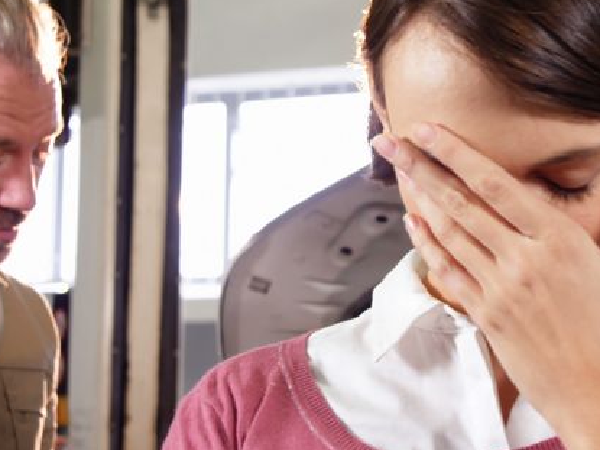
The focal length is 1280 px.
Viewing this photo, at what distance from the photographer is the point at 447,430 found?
3.48 feet

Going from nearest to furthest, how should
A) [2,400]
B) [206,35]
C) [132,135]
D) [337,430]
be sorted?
[337,430] < [2,400] < [132,135] < [206,35]

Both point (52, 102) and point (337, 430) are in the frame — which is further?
point (52, 102)

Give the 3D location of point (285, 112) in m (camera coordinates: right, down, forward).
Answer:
(-0.08, -0.66, 7.53)

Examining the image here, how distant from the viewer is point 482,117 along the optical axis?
37.2 inches

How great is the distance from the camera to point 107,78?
286 cm

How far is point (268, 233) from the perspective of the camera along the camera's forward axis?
1.98m

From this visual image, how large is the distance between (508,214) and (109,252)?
6.69ft

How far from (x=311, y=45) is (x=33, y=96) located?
17.7ft

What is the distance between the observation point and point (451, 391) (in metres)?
1.08

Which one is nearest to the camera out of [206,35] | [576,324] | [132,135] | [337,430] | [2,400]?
[576,324]

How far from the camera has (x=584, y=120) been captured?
95 centimetres

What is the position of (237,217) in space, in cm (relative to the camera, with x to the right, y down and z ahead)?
(-36, -4, 749)

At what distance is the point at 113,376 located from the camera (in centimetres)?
285

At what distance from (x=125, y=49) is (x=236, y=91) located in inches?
187

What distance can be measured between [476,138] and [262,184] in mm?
6575

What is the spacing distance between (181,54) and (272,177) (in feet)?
14.9

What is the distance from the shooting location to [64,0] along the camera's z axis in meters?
2.93

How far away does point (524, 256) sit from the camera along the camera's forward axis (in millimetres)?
874

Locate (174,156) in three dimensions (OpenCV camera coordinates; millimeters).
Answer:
(-282, -153, 2896)

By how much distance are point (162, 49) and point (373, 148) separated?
193 centimetres

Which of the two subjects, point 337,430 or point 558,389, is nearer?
point 558,389

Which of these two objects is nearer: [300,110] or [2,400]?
[2,400]
